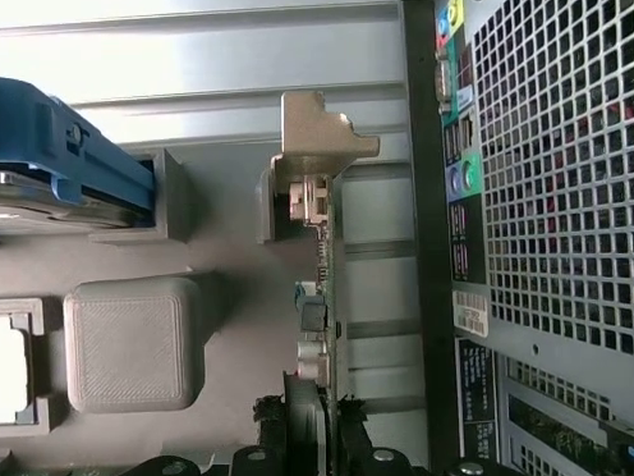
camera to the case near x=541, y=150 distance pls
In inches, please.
6.4
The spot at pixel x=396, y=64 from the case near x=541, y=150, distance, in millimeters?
119
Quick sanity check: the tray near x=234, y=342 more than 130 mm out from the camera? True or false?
true
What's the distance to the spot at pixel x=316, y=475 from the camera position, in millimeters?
126
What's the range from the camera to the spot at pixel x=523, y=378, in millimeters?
222
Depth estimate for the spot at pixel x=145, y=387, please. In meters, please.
0.105
